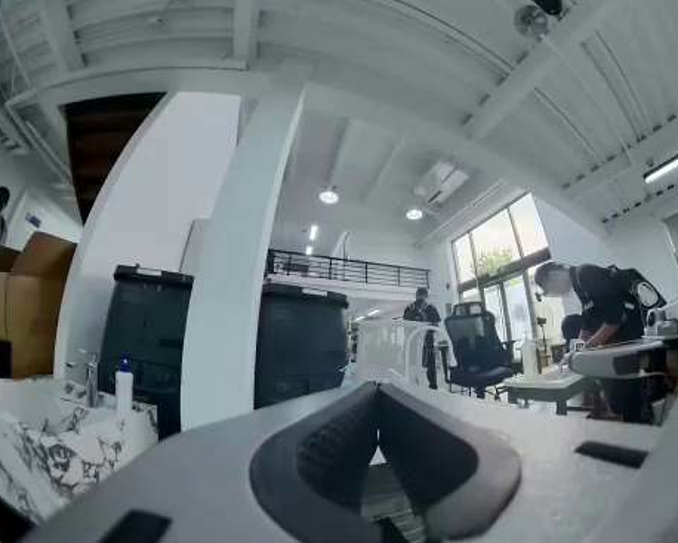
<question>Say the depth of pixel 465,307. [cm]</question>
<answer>203.1 cm.</answer>
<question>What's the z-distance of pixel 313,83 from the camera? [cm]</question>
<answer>125.9 cm.</answer>
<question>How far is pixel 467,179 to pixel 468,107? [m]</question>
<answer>4.417 m.</answer>
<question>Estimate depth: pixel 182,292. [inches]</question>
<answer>37.8 in.</answer>
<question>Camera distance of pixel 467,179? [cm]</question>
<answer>511.7 cm.</answer>
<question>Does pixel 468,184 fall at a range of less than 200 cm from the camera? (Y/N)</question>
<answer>N.</answer>
